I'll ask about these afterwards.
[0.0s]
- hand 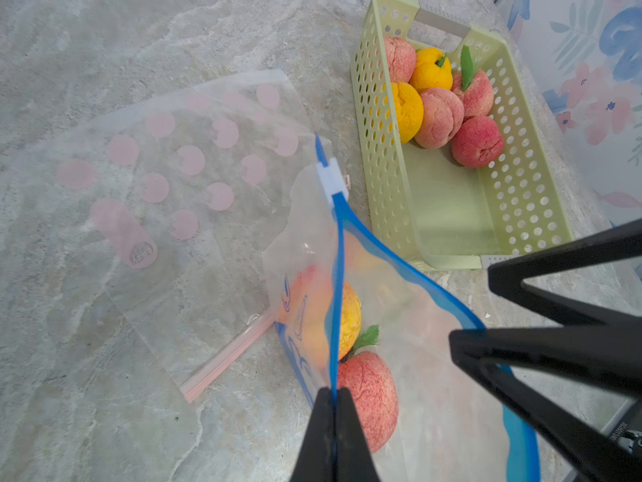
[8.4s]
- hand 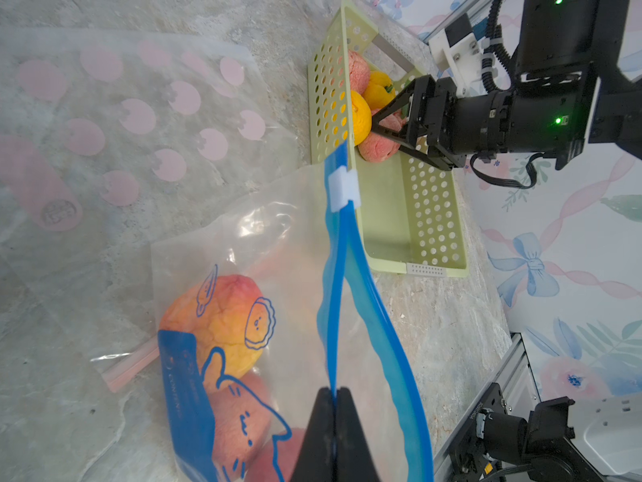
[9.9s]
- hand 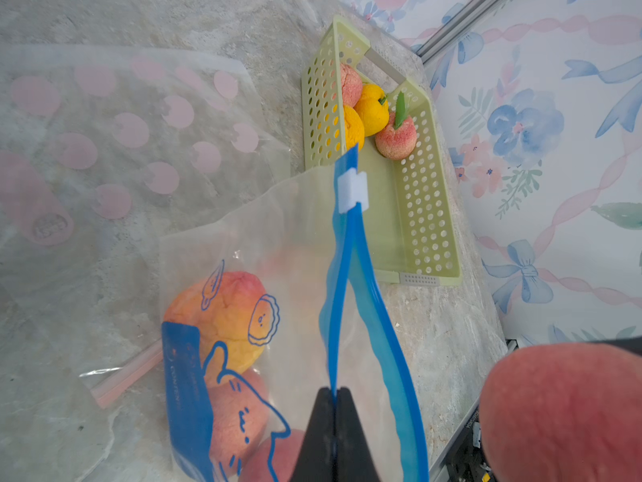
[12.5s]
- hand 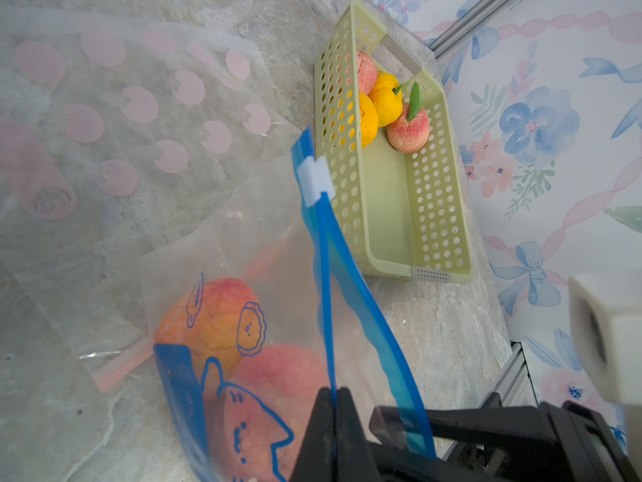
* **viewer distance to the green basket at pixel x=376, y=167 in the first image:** 280 millimeters
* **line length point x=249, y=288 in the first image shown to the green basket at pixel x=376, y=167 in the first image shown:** 168 millimeters
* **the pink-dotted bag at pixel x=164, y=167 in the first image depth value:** 246 millimeters
